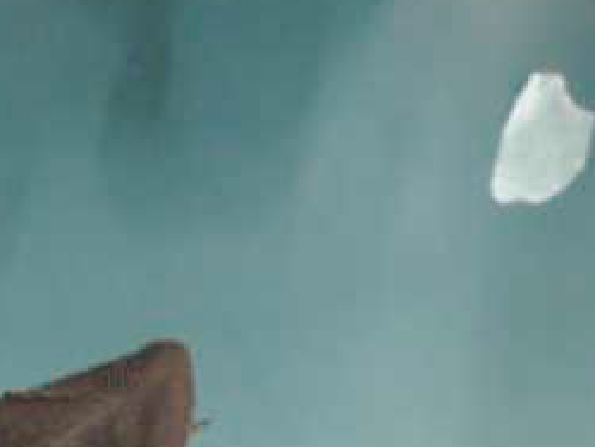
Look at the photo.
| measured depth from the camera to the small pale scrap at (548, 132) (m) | 0.204 |
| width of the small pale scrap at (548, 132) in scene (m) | 0.012 |
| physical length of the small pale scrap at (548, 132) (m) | 0.017 |
